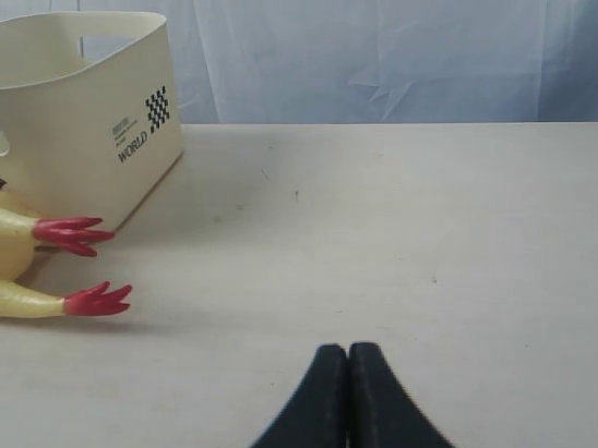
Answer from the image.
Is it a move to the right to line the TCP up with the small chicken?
No.
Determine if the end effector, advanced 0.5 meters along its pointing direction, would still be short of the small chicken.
No.
